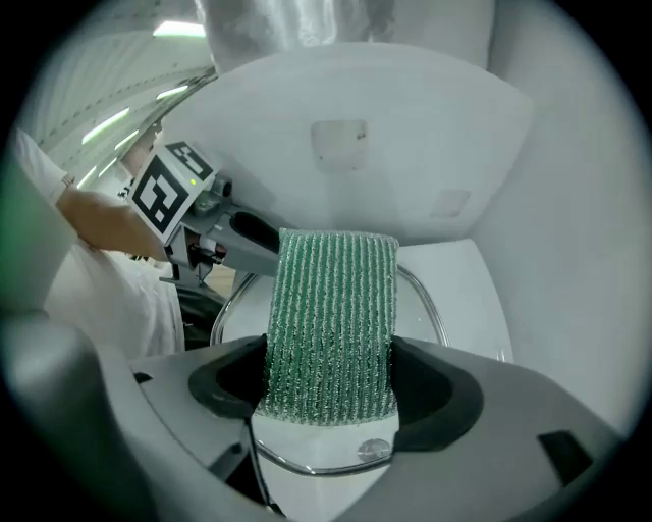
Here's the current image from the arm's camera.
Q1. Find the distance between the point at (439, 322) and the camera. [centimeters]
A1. 16.0

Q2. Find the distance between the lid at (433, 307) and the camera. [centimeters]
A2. 16.9

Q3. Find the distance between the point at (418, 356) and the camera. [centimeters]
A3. 5.7

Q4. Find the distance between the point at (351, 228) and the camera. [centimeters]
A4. 25.4

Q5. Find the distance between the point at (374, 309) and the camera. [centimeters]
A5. 8.3

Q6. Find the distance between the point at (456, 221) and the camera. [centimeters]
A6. 22.9

